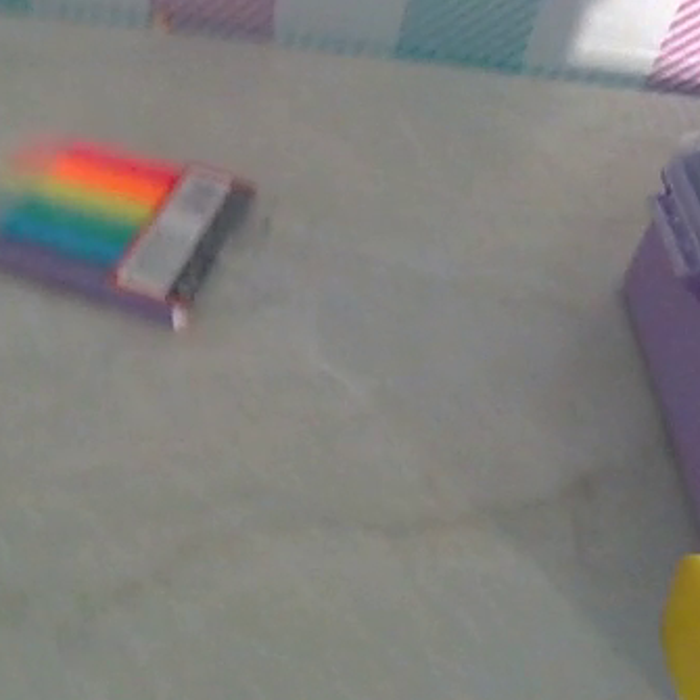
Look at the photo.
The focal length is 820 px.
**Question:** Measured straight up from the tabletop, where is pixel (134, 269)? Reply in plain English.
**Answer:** It's 0.7 inches up.

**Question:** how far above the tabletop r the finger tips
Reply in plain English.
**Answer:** The tips are 6.9 inches up.

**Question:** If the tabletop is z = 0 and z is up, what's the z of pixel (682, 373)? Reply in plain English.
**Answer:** Its height is 0.9 inches.

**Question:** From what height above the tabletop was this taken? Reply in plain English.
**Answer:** It's 10.4 inches up.

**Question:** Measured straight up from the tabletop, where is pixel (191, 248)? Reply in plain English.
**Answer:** Its height is 0.7 inches.

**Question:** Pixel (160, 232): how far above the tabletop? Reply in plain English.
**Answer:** It's 0.7 inches up.

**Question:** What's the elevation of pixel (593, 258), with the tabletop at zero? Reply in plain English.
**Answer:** It's 0.0 inches up.

